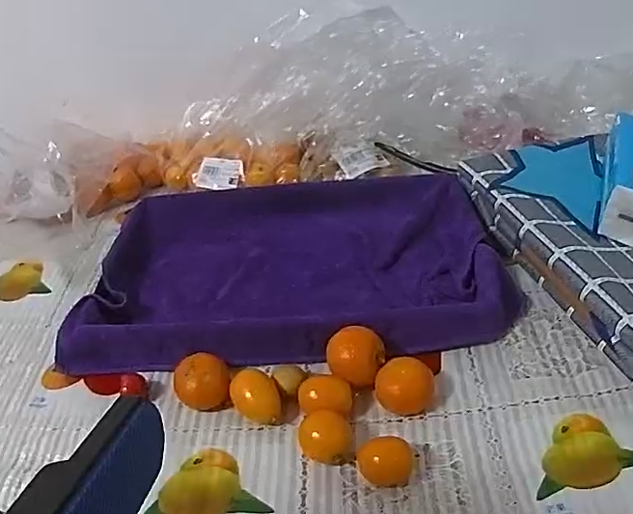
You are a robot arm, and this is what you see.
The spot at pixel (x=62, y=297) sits 55 centimetres from the camera.
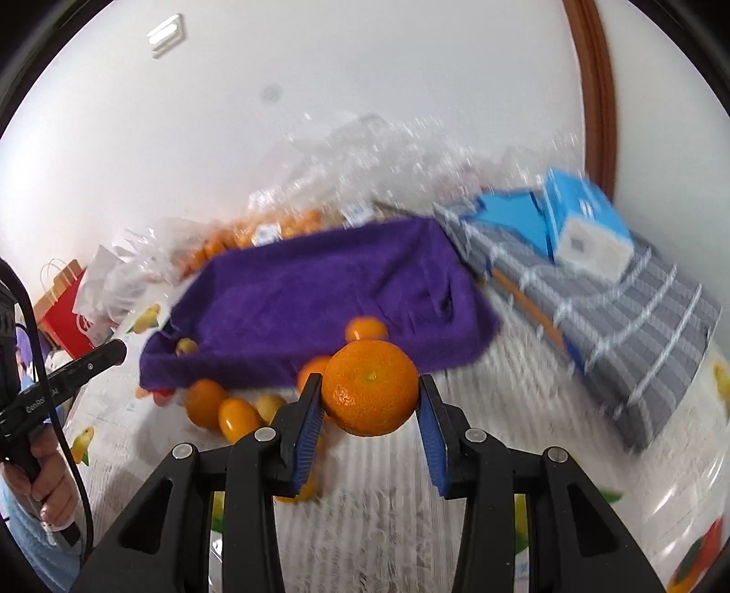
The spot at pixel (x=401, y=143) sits 40 centimetres from the camera.
